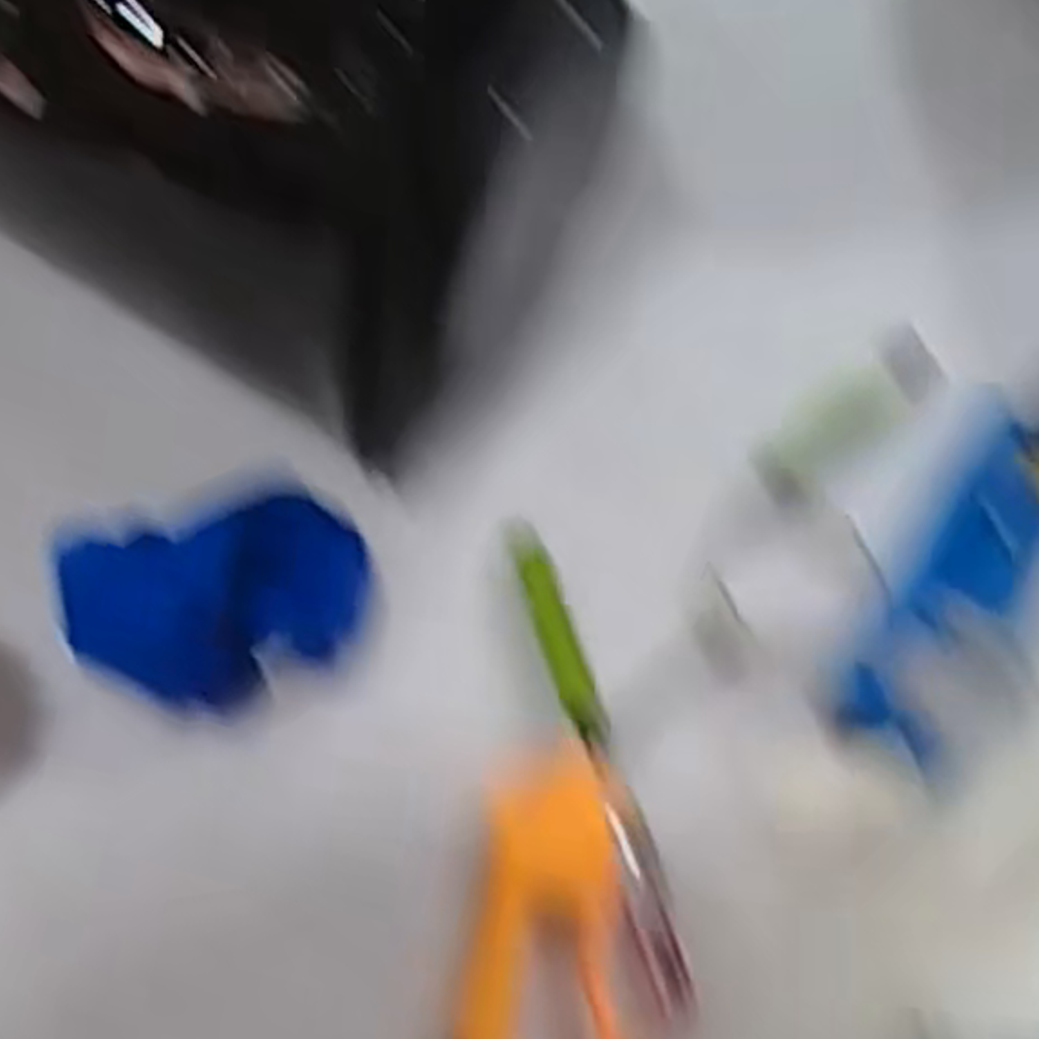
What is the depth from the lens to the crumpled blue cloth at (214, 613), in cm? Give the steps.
Edge pixels: (65, 641), (373, 563)
True size across the view: about 14.9 cm
Size in pixels = sqrt((373 - 65)^2 + (641 - 563)^2) = 318 px
Focal length: about 1380 px
Distance from the camera = focal length * true size / size in pixels = 1380 * 14.9 / 318 = 64.7 cm
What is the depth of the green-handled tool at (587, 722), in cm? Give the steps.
Edge pixels: (527, 526), (673, 1028)
True size across the view: about 24.2 cm
Size in pixels = sqrt((673 - 527)^2 + (1028 - 526)^2) = 523 px
Distance from the camera = focal length * true size / size in pixels = 1380 * 24.2 / 523 = 63.9 cm
